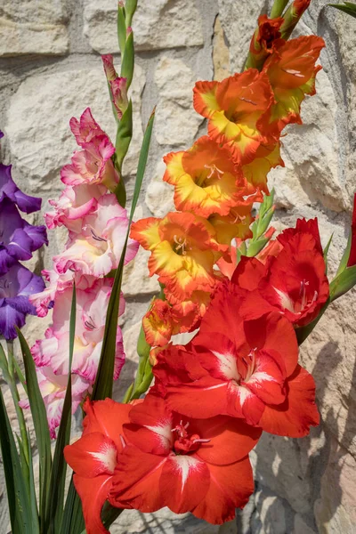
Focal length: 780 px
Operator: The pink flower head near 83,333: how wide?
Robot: I'd say 9.8 centimeters.
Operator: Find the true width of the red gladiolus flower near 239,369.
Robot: I'd estimate 11.9 centimeters.
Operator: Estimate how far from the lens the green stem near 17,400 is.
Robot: The depth is 74.1 centimeters.
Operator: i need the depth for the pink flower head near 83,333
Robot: 72.5 centimeters or so.
